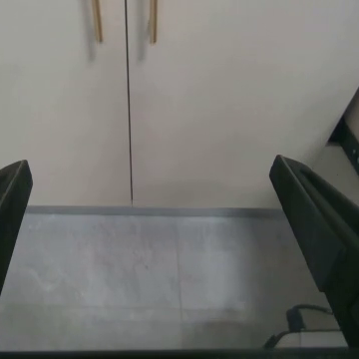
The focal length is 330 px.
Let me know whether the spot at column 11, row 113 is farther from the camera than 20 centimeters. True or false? True.
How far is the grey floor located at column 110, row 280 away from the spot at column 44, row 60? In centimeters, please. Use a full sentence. A straight line from the grey floor located at column 110, row 280 to the spot at column 44, row 60 would be 52.2 centimeters long.
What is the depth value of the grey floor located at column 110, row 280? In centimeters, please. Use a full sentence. The range from the camera to the grey floor located at column 110, row 280 is 78.0 centimeters.
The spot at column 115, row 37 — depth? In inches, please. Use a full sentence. The camera is separated from the spot at column 115, row 37 by 19.5 inches.
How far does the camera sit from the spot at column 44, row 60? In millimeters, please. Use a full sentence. The spot at column 44, row 60 sits 505 millimeters from the camera.
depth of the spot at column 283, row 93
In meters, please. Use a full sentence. Looking through the camera, the spot at column 283, row 93 is about 0.613 meters away.
